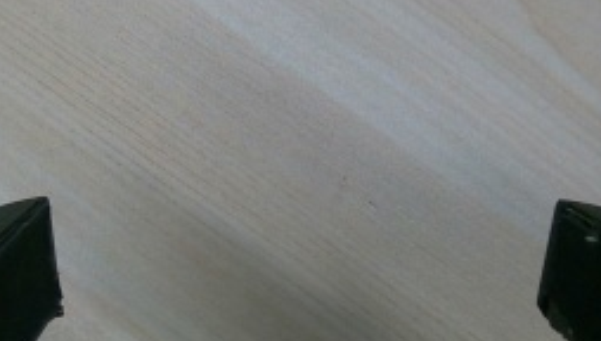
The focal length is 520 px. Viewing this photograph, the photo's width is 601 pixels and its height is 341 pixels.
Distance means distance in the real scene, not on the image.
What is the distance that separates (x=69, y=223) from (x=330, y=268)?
0.07 m

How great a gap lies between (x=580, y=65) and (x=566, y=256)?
0.288 ft

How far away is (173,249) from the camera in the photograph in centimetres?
13.4

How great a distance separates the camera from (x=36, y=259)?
8.0cm

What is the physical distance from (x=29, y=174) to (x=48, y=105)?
0.065ft

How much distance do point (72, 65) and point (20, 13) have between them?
0.02 meters

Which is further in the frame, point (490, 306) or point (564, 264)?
point (490, 306)

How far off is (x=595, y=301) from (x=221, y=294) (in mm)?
84

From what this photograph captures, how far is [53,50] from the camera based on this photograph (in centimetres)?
14.0

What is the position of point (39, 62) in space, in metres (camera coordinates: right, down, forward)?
(-0.073, -0.030, 0.139)

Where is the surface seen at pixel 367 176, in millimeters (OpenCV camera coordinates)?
(18, 2, 143)

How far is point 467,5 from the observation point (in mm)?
155

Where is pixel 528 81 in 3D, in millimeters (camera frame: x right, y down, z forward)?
(64, -25, 153)

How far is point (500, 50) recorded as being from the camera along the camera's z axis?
0.15m

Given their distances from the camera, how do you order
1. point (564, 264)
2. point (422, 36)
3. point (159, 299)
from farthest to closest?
point (422, 36)
point (159, 299)
point (564, 264)

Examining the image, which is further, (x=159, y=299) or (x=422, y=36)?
(x=422, y=36)

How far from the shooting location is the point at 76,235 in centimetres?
13.2

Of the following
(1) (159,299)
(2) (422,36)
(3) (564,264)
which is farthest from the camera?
(2) (422,36)

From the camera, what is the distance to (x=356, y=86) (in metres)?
0.15

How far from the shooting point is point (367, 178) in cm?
14.3

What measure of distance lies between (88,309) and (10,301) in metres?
0.06

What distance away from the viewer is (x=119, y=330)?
129mm

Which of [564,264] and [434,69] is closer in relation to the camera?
[564,264]
